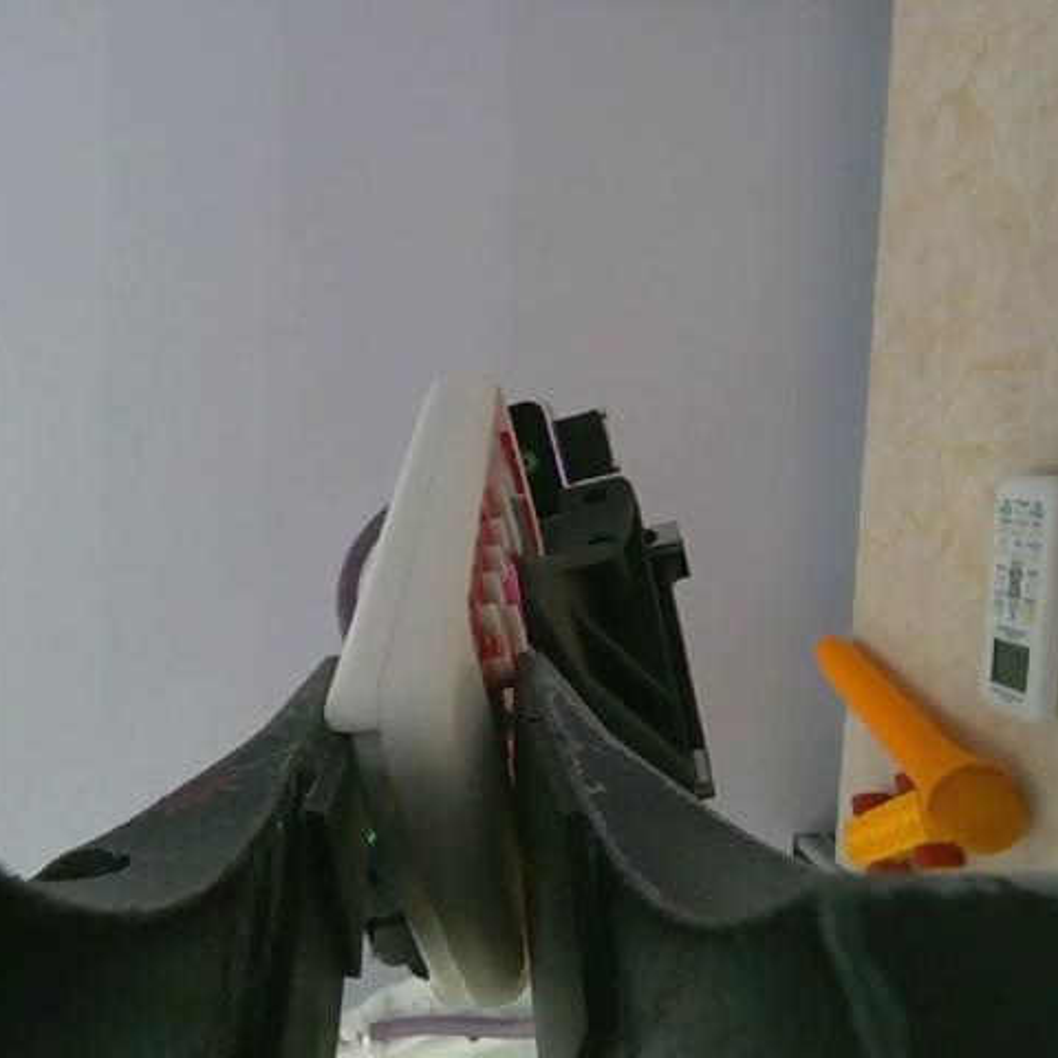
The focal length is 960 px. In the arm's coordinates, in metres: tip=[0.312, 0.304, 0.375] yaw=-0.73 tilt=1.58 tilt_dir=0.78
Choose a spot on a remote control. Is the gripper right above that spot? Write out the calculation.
Remote control: at (435, 616)
Spot straight below the gripper: right of the image
Gap right in the image ≈ 0.022 m, after correcting for the viewing angle (in raw pixels, the point is left of the landing spot)
Gap up in the image ≈ -0.008 m
Image right, in the arm's axes = (cos(yaw), sin(yaw)) = (cos(-0.73), sin(-0.73)) = (0.745, -0.667)
Image up, in the arm's axes = (-sin(yaw), cos(yaw)) = (0.667, 0.745)
Move = gap right * image right + gap up * image up = 0.022 * (0.745, -0.667) + (-0.008) * (0.667, 0.745) = (0.011, -0.021) m
New position = tip + move = (0.312, 0.304) + (0.011, -0.021) = (0.323, 0.283) m
Length of the move = sqrt(0.011^2 + (-0.021)^2) = 0.024 m
Lined up (within 0.02 m)? 0.024 >= 0.02, so no
